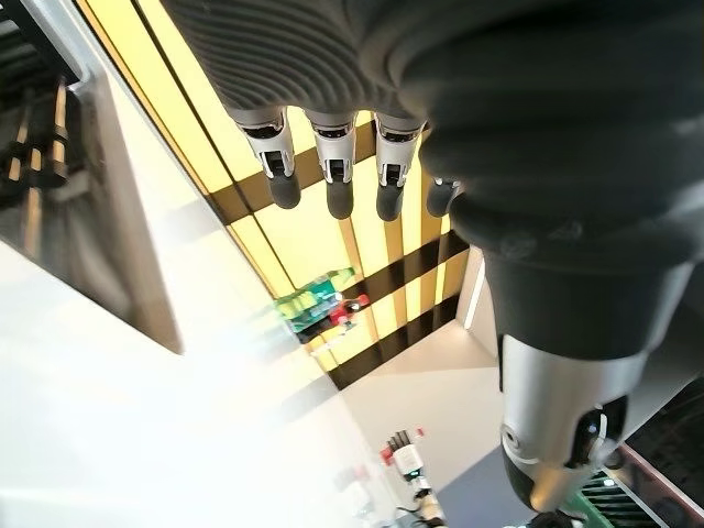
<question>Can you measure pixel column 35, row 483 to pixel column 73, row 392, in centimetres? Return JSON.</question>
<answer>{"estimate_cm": 3.2}</answer>
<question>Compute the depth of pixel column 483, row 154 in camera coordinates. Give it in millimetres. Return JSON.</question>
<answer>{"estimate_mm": 61}</answer>
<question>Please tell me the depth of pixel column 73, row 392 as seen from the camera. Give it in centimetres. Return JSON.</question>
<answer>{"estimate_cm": 11.6}</answer>
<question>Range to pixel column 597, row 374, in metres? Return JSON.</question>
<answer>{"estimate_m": 0.087}</answer>
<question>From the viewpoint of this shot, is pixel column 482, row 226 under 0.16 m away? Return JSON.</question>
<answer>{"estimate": true}</answer>
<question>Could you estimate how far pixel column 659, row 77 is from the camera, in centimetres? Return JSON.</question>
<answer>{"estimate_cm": 4.7}</answer>
